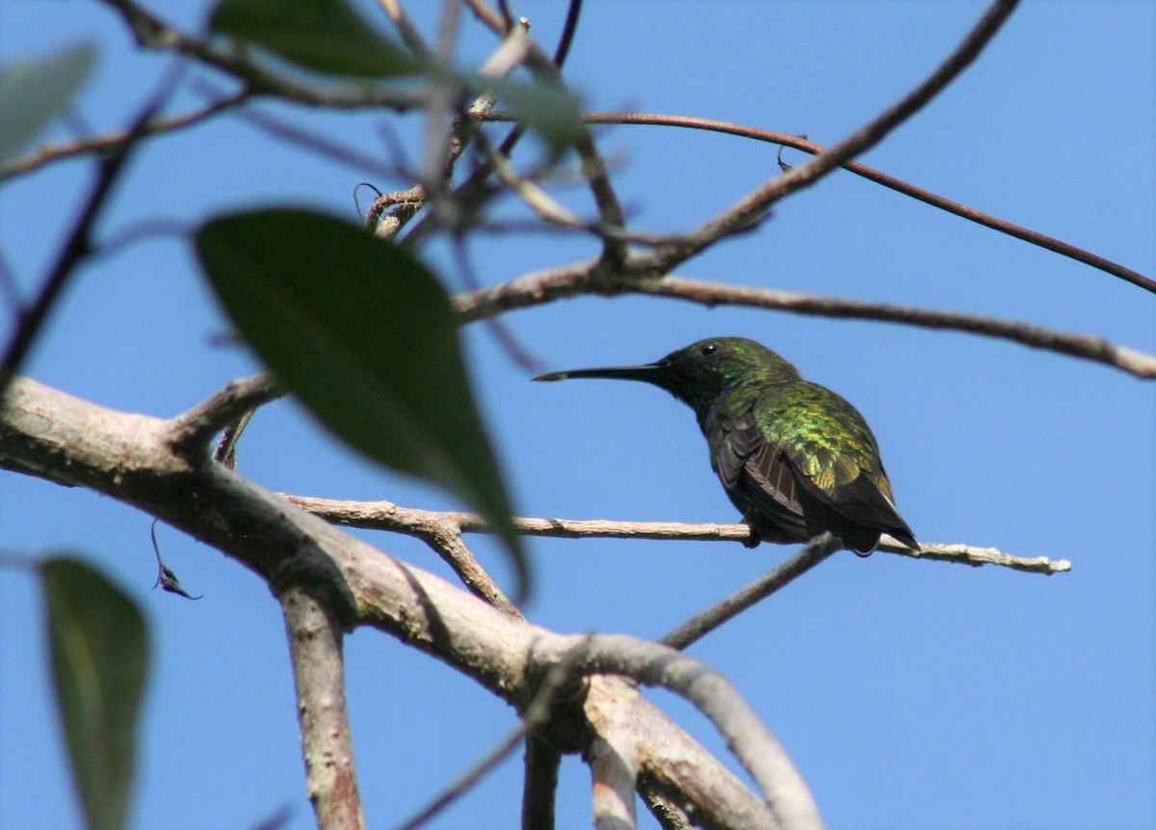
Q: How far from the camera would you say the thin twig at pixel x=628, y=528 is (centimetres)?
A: 35.6 centimetres
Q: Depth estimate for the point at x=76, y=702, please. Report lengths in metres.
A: 0.230 metres
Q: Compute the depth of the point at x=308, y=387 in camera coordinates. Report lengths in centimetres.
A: 22.8 centimetres
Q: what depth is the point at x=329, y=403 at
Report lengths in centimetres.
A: 22.8 centimetres
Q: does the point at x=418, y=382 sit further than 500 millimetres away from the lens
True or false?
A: False
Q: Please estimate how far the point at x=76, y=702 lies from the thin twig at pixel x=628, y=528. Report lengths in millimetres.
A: 145 millimetres
